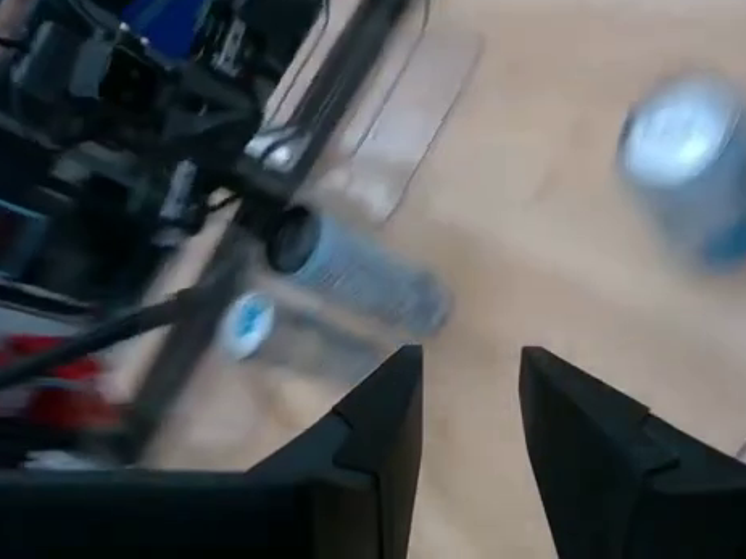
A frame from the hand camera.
In the tool frame, the blue can at (685, 161) is offset from the fingertips by 11 centimetres right, 2 centimetres up and 15 centimetres forward.
